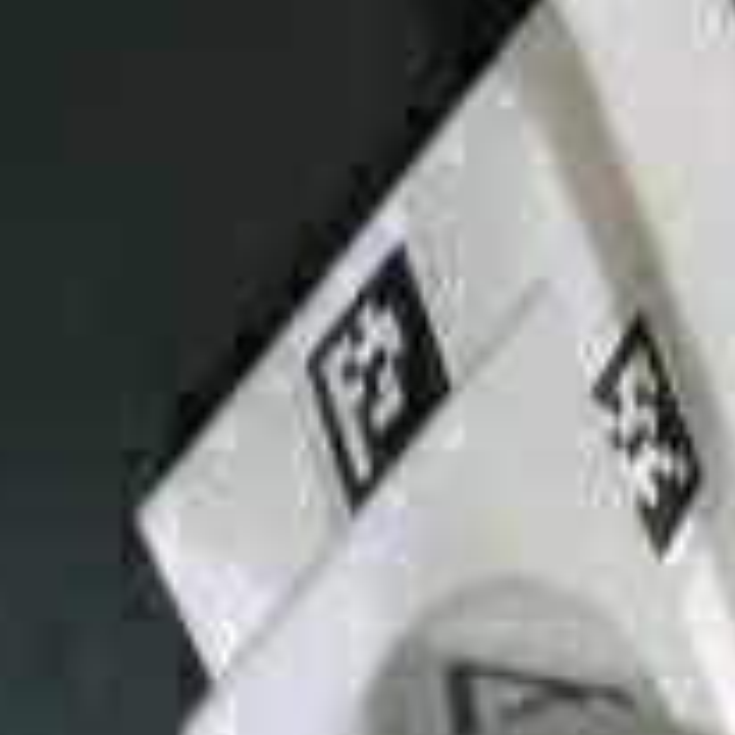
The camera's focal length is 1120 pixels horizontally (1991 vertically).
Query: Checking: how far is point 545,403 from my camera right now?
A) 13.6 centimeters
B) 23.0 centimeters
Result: A)
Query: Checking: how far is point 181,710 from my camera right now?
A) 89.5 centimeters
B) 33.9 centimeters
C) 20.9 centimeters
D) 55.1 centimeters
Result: C)
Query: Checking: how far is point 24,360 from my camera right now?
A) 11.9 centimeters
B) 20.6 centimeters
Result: B)
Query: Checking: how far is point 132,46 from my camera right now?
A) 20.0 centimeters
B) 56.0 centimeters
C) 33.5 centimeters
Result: A)
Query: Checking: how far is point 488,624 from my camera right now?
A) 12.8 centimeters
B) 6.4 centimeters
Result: A)
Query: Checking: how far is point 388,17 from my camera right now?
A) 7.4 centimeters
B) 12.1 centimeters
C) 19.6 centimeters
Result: C)
